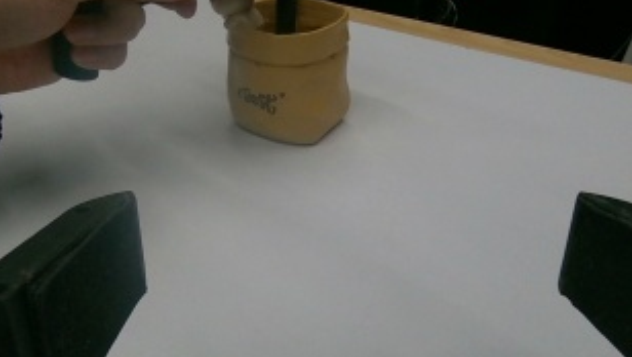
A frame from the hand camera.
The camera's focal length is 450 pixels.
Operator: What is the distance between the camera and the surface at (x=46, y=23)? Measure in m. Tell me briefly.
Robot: The surface at (x=46, y=23) appears at a camera distance of 0.213 m.
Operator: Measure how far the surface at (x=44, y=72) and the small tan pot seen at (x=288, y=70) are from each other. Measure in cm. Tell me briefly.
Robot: Straight-line distance, the surface at (x=44, y=72) to the small tan pot seen at (x=288, y=70): 13.6 cm.
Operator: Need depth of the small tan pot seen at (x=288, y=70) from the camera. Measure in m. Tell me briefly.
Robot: Looking through the camera, the small tan pot seen at (x=288, y=70) is about 0.268 m away.
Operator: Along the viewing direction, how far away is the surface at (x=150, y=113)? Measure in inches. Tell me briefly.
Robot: The depth of the surface at (x=150, y=113) is 13.7 in.
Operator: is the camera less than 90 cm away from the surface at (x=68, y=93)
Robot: yes
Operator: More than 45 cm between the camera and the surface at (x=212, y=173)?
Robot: no
